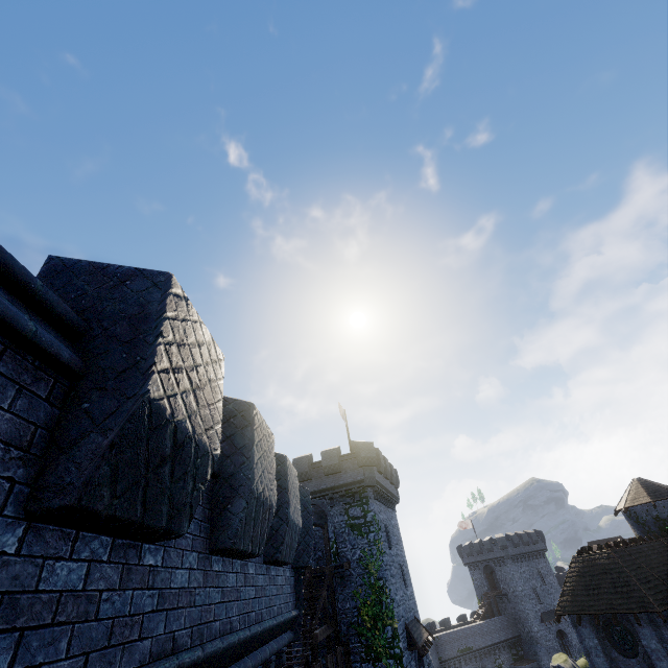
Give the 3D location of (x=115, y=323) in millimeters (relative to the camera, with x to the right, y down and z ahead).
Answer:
(-1632, -82, 2492)

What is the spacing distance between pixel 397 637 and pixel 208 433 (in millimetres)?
24823

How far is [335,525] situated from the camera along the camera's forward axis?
24.4 metres

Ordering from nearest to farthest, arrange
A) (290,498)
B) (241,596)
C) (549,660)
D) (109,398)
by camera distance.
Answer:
(109,398) → (241,596) → (290,498) → (549,660)

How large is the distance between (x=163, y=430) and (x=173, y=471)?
404 millimetres

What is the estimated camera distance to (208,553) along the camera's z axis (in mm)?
3777

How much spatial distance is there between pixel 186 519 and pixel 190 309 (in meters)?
1.80

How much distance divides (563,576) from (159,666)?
82.5 meters

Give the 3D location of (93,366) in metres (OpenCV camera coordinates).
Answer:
(-1.63, 0.22, 2.26)

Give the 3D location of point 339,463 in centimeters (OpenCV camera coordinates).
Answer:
(45, 1010, 2597)

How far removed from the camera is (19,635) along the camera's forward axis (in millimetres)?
1630

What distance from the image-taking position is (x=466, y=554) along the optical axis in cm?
6247

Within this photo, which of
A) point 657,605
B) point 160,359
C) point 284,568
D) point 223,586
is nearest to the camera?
point 160,359

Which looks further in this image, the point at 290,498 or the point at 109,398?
the point at 290,498

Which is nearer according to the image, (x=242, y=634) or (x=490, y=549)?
(x=242, y=634)

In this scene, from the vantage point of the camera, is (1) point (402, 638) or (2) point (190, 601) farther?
(1) point (402, 638)

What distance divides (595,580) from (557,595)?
148ft

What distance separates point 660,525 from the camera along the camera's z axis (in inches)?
1166

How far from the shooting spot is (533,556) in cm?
5822

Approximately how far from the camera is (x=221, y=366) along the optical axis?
3.69m

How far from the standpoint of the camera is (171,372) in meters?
2.51

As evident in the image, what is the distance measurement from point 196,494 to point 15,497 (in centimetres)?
137

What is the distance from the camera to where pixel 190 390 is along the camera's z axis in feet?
9.14
